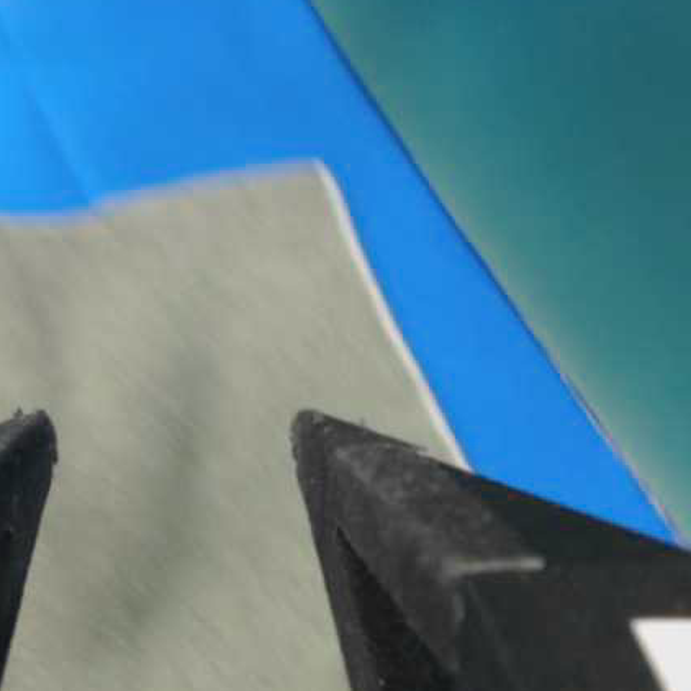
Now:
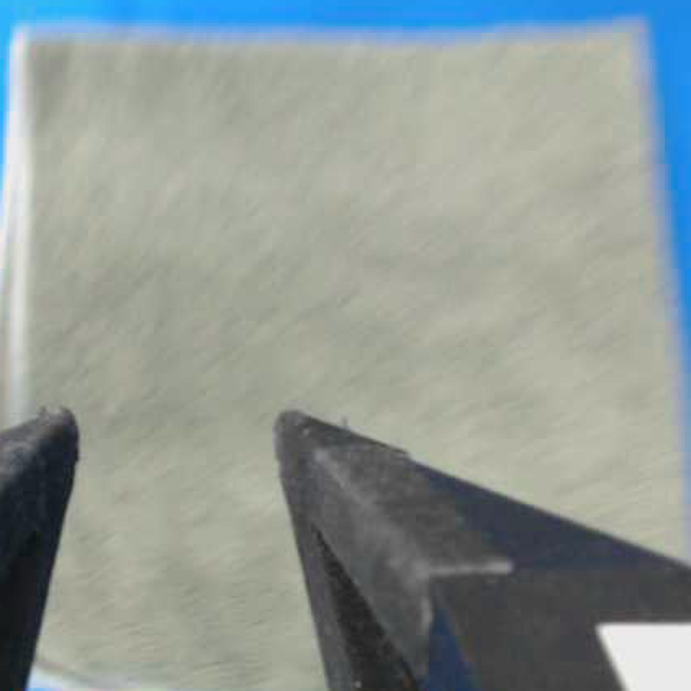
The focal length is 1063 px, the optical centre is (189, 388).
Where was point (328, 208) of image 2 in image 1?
out of view
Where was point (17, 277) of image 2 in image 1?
out of view
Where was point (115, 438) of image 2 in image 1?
out of view
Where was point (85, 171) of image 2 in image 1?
out of view
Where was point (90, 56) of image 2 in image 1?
out of view
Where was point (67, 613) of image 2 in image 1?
out of view
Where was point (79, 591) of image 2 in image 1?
out of view
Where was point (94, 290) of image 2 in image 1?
out of view
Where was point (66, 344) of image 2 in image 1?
out of view
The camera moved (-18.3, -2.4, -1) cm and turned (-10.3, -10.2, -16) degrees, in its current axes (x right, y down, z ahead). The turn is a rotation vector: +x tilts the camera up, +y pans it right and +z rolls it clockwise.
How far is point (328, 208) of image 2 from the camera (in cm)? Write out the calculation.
Match in image 1: out of view, so can't triangulate
Estimated depth ≈ 39.1 cm
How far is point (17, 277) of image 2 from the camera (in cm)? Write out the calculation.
Match in image 1: out of view, so can't triangulate
Estimated depth ≈ 38.6 cm
